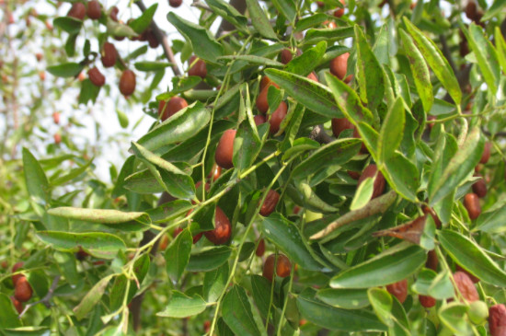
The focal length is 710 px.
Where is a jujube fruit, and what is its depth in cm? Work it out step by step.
Pixel: (225, 149)
Opposite edges: (222, 167), (229, 130)
Apparent size = √((229 - 222)² + (167 - 130)²) = 38 px
Actual size ≈ 2.4 cm
Distance = focal length × actual size / apparent size = 710 × 2.4 / 38 = 44.8 cm
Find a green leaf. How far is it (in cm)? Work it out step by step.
Pixel: (100, 215)
Opposite edges: (48, 211), (150, 219)
Apparent size = √((150 - 48)² + (219 - 211)²) = 102 px
Actual size ≈ 5.9 cm
Distance = focal length × actual size / apparent size = 710 × 5.9 / 102 = 41.1 cm
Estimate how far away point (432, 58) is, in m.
0.406
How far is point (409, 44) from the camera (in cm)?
39.9
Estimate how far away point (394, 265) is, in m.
0.371
